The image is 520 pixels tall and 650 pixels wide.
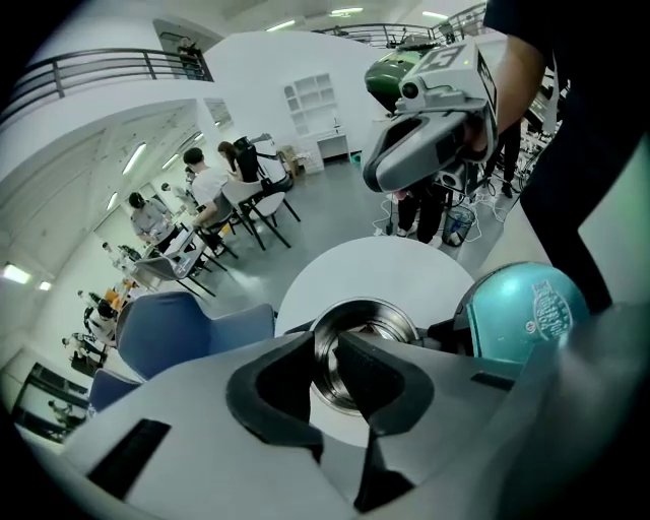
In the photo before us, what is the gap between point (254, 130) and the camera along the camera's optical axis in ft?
9.563

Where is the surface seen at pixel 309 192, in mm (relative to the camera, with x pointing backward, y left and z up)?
(-2623, 290, 1175)

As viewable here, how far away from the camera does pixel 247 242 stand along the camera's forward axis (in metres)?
2.106

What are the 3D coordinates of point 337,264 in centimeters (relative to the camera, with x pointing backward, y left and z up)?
(-48.5, -3.9, -2.2)

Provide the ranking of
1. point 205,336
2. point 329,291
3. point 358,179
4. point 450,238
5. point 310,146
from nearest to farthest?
1. point 329,291
2. point 205,336
3. point 450,238
4. point 358,179
5. point 310,146

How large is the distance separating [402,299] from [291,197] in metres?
2.733

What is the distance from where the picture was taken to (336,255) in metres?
0.510

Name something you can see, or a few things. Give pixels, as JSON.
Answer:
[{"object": "kettle", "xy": [391, 315]}]

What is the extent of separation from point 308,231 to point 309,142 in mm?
2601

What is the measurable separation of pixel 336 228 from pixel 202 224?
61.81 inches

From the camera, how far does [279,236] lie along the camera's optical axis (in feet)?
5.481

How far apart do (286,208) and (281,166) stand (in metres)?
1.240

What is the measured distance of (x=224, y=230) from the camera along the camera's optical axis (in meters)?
2.550

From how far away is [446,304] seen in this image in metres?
0.312

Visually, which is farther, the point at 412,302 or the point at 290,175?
the point at 290,175

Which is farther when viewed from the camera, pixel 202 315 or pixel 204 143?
pixel 204 143

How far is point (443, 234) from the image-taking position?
118.9 centimetres

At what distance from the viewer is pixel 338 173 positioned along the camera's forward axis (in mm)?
2911
